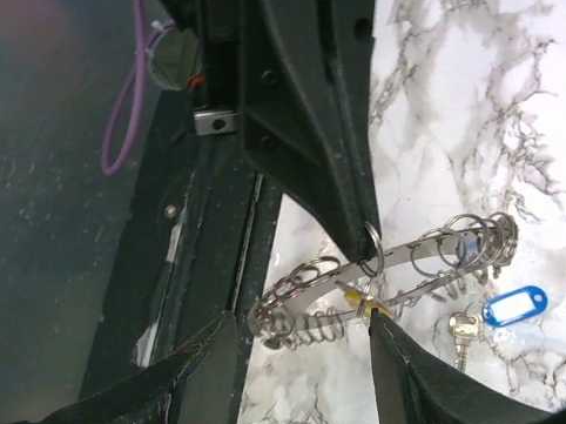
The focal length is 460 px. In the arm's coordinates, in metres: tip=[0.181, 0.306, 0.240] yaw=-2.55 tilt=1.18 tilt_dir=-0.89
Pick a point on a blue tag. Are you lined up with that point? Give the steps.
Blue tag: pixel (525, 302)
Going straight down, the gripper lands at: (372, 371)
Offset right in the picture ≈ 0.118 m
Offset up in the picture ≈ 0.048 m
Picture right, in the arm's axes = (cos(yaw), sin(yaw)) = (cos(-2.55), sin(-2.55)) = (-0.830, -0.558)
Picture up, in the arm's axes = (-sin(yaw), cos(yaw)) = (0.558, -0.830)
Move = offset right × picture right + offset up × picture up = 0.118 × (-0.830, -0.558) + 0.048 × (0.558, -0.830) = (-0.071, -0.106) m
New position = tip + move = (0.181, 0.306) + (-0.071, -0.106) = (0.110, 0.200) m
Length of the move = √((-0.071)² + (-0.106)²) = 0.128 m
Lined up (within 0.02 m)? 0.128 ≥ 0.02, so no
